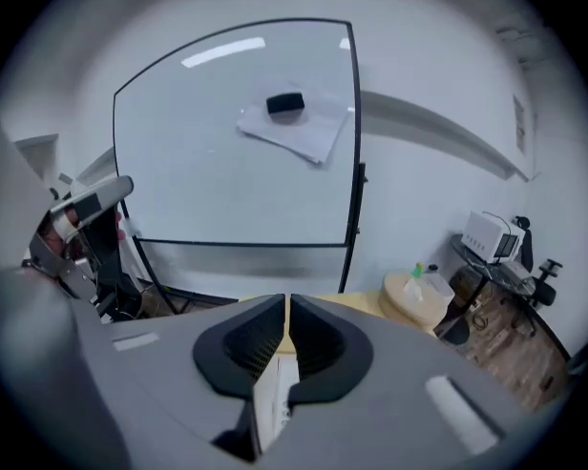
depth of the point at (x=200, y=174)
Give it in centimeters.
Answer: 46.2 centimeters
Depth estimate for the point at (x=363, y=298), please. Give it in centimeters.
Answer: 45.6 centimeters
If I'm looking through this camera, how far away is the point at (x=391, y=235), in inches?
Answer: 34.3 inches
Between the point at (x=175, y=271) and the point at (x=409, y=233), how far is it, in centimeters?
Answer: 195.1 centimeters
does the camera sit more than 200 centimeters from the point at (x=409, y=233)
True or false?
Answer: False
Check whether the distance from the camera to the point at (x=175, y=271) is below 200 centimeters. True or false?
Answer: True
